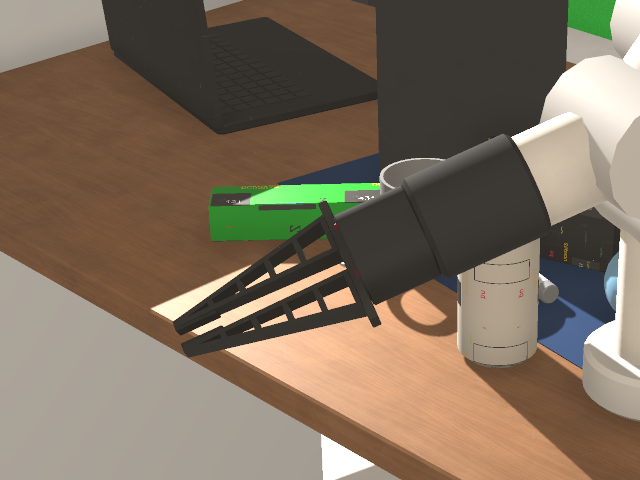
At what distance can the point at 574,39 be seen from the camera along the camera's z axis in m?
4.536

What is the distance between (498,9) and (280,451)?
118.3cm

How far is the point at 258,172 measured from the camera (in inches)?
60.78

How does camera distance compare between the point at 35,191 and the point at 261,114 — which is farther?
the point at 261,114

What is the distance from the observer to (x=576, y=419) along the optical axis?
111.4 cm

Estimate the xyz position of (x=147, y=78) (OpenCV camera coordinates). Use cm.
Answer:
(-20.4, -19.1, 179.3)

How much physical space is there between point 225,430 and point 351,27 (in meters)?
0.695

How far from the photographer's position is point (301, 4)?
2.049 metres

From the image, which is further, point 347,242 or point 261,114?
point 261,114

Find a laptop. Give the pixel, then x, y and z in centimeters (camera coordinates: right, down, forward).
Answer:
(244, 61), at (-9.0, -21.3, 181.1)

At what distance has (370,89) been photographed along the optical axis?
1713 mm

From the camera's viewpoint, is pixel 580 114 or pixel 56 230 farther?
pixel 56 230

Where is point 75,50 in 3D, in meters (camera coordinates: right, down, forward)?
(-0.308, -0.239, 1.911)

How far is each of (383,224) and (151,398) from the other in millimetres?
1292

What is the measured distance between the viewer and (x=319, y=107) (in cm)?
168.2

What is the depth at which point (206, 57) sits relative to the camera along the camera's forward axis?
5.223 ft

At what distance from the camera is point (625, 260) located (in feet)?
3.566

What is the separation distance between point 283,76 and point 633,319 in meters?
0.759
